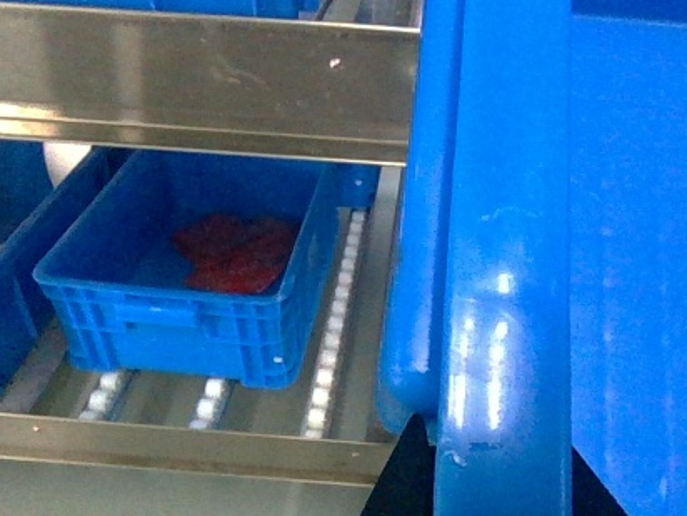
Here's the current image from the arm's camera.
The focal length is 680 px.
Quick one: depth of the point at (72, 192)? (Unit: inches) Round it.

38 inches

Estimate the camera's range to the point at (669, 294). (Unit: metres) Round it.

0.24 metres

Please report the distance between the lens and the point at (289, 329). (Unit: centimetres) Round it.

87 centimetres

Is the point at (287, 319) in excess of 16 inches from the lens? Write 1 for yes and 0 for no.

1

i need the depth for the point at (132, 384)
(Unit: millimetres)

919 millimetres

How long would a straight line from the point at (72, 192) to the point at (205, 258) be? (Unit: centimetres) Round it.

19 centimetres

